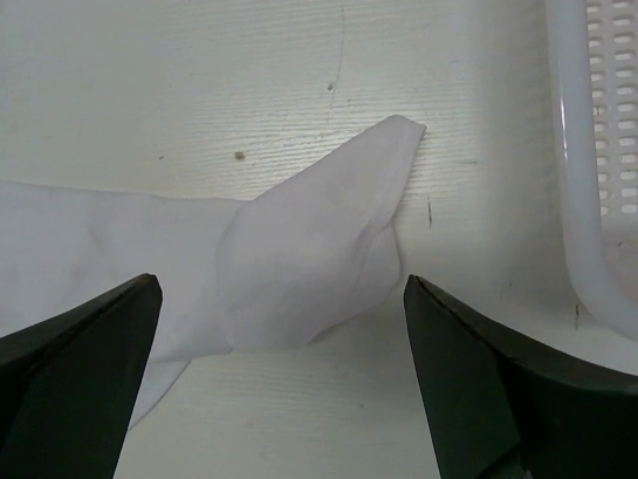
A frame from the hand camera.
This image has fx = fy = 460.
- The point at (343, 452) — depth? Measure in cm. Return JSON.
- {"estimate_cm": 30.2}
- Need depth of the point at (549, 257) from the camera. Measure in cm. Return JSON.
- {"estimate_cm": 27.5}
- How much distance separates the camera from the point at (335, 292)? Measure in cm. Return JSON.
- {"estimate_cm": 28.9}
